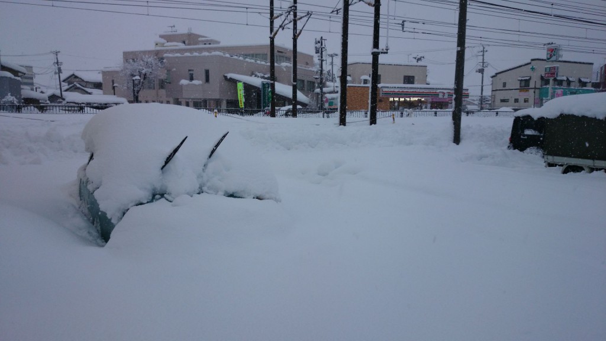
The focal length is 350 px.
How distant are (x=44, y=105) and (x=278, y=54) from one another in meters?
35.5

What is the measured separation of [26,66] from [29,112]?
254 ft

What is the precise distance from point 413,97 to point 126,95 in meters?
38.2

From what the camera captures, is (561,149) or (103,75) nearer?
(561,149)

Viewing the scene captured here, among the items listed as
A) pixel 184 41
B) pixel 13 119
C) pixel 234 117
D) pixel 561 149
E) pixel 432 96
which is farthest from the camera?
pixel 184 41

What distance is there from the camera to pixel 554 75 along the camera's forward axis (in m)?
31.0

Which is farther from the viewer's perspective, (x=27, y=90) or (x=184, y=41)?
(x=184, y=41)

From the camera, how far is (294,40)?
72.1ft

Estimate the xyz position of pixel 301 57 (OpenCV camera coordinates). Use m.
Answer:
(-0.25, -19.21, 59.88)

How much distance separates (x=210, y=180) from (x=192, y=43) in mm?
60882

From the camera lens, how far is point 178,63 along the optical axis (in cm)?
4272

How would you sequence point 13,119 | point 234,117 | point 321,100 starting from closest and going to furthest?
point 13,119
point 234,117
point 321,100

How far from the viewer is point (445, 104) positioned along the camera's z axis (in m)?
47.9

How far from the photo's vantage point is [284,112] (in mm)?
30453

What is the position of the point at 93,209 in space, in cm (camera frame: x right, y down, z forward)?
(-248, 46, 417)

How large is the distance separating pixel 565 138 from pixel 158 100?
4474 cm

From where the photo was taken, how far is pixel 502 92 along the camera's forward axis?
52750 millimetres

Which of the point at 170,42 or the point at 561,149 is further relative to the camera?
the point at 170,42

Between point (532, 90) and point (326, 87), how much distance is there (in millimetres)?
29165

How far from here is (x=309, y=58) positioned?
62531mm

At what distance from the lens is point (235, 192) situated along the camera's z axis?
166 inches

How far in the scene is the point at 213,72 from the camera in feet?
134

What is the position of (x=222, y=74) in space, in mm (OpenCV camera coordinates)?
(-9489, -11297, 41281)
